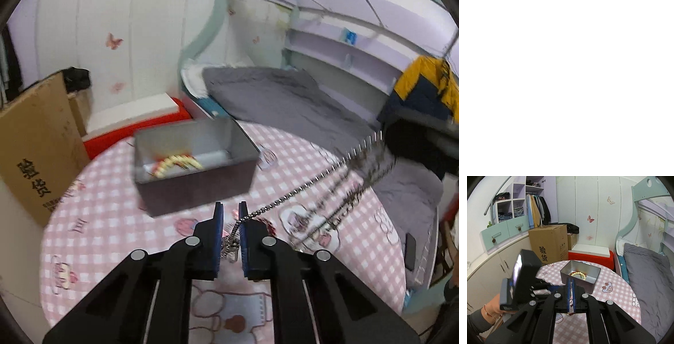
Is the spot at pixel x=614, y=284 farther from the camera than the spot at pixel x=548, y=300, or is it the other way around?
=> the spot at pixel x=614, y=284
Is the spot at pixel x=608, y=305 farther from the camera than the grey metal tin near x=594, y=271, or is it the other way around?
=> the grey metal tin near x=594, y=271
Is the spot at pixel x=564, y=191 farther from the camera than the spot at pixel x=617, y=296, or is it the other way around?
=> the spot at pixel x=564, y=191
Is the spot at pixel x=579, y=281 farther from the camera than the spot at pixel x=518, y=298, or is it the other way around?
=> the spot at pixel x=579, y=281
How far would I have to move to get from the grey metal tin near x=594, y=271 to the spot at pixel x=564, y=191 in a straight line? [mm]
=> 1490mm
